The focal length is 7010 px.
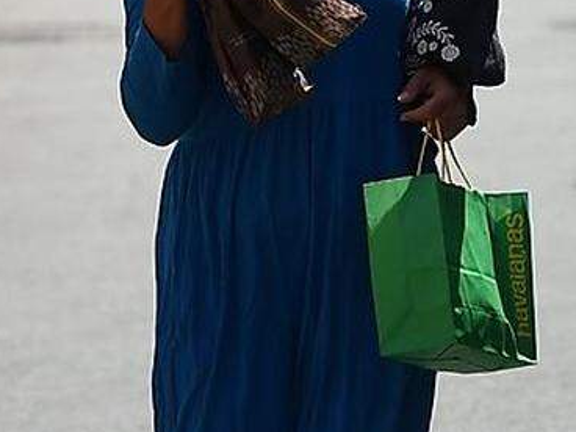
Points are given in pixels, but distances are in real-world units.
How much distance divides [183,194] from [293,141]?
0.25m

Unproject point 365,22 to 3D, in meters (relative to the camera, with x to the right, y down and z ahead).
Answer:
(0.10, -0.25, 9.15)

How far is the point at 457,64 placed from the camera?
29.7 ft

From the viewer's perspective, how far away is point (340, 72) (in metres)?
9.12

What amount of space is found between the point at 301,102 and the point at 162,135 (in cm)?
21

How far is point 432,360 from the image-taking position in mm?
8904

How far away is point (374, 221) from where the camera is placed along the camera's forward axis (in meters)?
8.90

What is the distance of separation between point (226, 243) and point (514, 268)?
38 cm

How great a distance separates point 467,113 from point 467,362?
42cm

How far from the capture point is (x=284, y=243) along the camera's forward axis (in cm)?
915

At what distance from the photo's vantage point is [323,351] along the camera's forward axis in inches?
362

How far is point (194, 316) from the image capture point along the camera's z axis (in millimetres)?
9275

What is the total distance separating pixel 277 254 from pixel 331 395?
0.20m

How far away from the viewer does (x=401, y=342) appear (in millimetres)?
8864

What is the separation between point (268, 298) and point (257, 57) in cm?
40

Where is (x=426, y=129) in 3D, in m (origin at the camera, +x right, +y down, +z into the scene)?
(0.18, -0.11, 9.18)

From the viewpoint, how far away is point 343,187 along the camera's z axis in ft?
30.0

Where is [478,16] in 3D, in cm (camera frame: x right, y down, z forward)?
(25, -26, 906)
